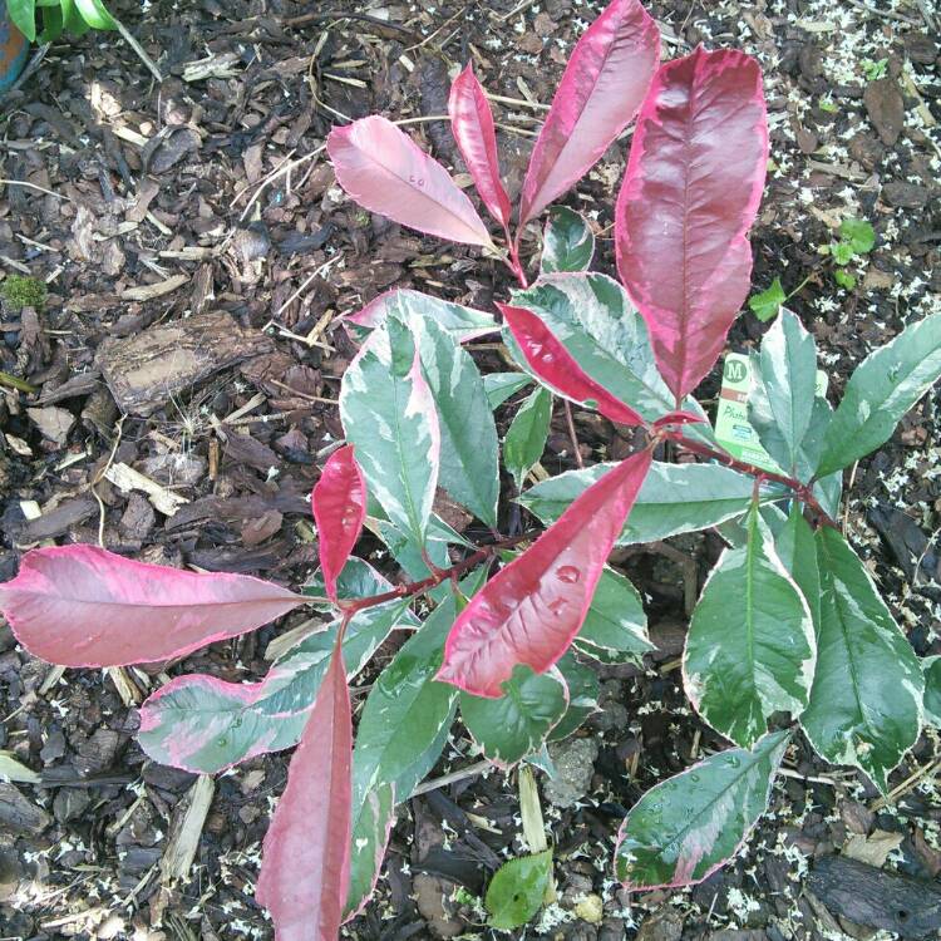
[INFO] real distance the plant stem at (435, 576) to the fallen bark piece at (173, 359): 21.2 cm.
[INFO] real distance pixel (228, 375) to the red leaf at (693, 207): 28.6 cm.
[INFO] real distance pixel (924, 353) to pixel (206, 21): 42.4 cm.
[INFO] depth reading for the fallen bark piece at (173, 359): 58.2 cm.
[INFO] depth reading for the red leaf at (693, 207): 37.8 cm.
[INFO] how much farther pixel (206, 21) is than the plant stem at (435, 576): 21.0 cm.
